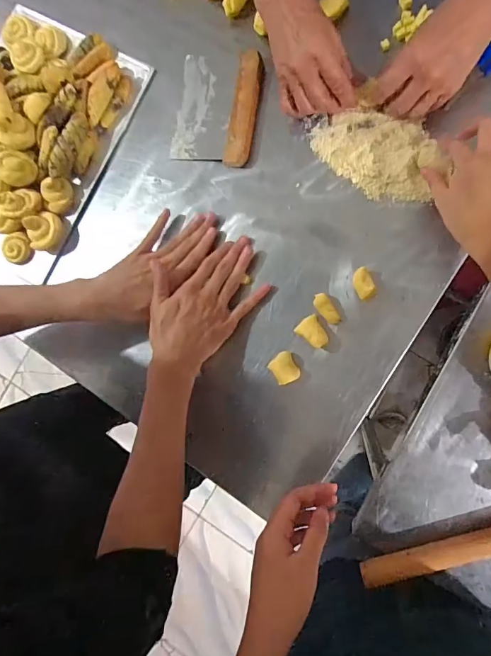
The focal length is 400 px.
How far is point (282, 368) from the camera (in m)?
0.494
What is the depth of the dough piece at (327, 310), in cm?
50.8
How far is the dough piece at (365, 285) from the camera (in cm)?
50.1
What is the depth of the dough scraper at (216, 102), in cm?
53.9
